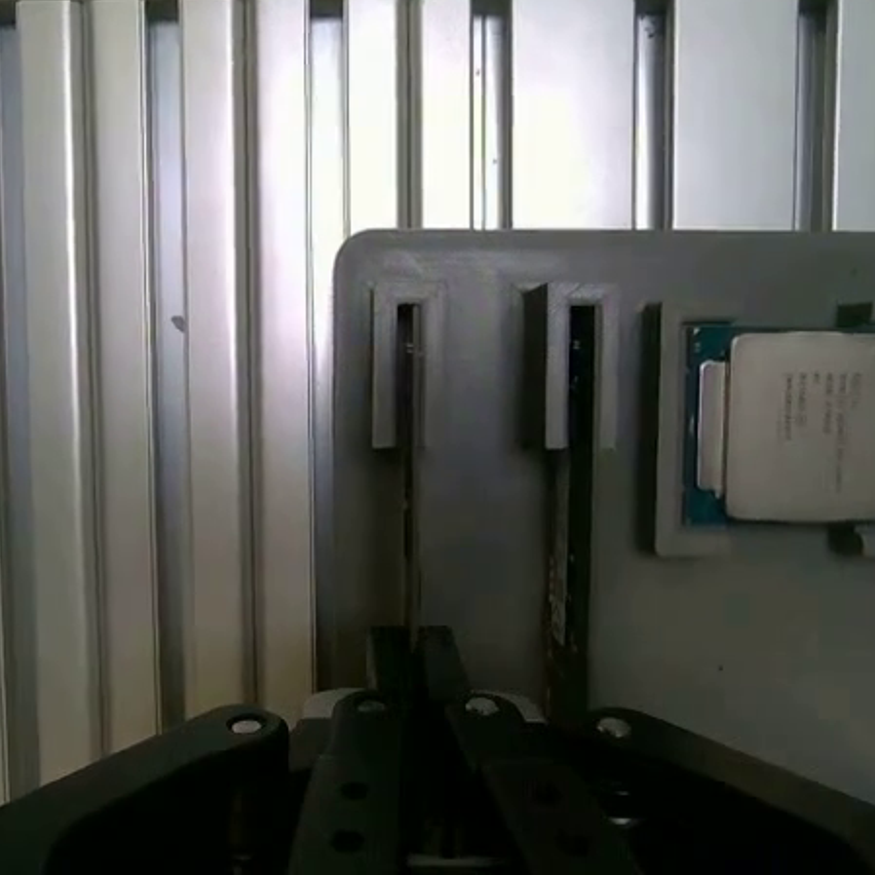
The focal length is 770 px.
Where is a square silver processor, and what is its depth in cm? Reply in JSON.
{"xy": [811, 447], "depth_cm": 17.0}
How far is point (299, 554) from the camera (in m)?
0.194
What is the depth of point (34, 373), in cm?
19.2
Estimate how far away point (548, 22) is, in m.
0.185
